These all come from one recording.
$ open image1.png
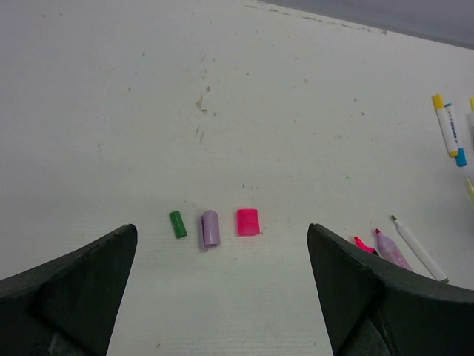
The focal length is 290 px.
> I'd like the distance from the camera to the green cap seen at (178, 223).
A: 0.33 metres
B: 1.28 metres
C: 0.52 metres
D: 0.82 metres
A
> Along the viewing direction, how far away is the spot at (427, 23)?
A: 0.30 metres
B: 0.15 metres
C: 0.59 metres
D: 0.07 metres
C
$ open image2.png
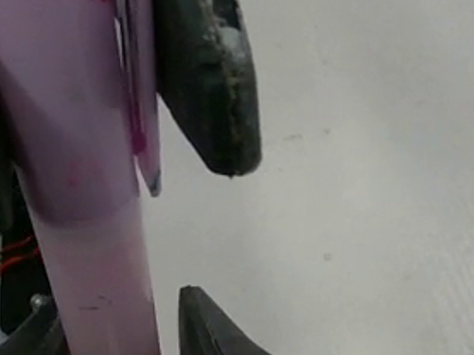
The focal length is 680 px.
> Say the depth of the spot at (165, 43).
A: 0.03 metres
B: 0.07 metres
B
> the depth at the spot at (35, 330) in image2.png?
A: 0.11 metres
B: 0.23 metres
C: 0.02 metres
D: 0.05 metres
A
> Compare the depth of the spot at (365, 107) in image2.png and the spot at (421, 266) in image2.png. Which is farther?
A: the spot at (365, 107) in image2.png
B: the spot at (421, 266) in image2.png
A
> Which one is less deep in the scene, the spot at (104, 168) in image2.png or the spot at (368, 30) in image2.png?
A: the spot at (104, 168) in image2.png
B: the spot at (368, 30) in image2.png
A
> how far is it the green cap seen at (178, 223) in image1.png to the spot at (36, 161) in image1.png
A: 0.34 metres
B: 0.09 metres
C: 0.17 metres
C
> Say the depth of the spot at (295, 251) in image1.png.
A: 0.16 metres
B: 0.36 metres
B
